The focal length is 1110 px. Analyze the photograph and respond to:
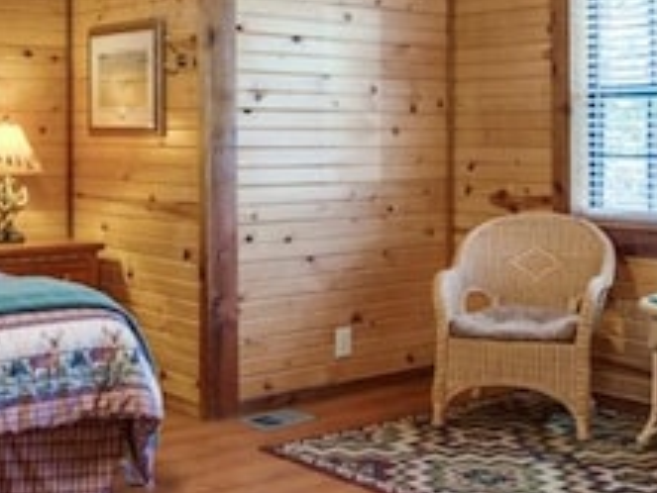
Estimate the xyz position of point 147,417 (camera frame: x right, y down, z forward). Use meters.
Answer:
(-0.58, 0.53, 3.55)

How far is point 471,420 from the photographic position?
16.2 feet

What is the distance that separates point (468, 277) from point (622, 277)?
2.31ft

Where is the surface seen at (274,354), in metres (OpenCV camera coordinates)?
(-0.25, 0.49, 5.18)

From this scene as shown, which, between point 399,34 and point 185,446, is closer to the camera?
point 185,446

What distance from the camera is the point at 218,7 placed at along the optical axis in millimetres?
4789

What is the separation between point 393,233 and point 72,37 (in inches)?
77.2

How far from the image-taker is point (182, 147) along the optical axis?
16.4 ft

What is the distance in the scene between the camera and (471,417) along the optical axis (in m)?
4.99

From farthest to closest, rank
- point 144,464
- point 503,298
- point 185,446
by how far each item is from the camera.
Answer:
1. point 503,298
2. point 185,446
3. point 144,464

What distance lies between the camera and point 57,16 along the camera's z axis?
18.6 ft

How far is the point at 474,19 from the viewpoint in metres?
5.72

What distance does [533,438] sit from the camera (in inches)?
183

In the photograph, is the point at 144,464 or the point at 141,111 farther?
the point at 141,111

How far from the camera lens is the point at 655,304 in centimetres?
444

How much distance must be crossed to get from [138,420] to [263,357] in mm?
1588

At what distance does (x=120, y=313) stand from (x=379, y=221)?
2.21 m

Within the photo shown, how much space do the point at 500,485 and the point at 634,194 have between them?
1796 mm

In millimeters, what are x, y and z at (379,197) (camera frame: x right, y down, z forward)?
(248, -251, 5576)

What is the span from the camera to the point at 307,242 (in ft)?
17.3

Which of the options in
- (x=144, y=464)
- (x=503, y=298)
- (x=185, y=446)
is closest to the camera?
(x=144, y=464)

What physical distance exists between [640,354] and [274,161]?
73.4 inches
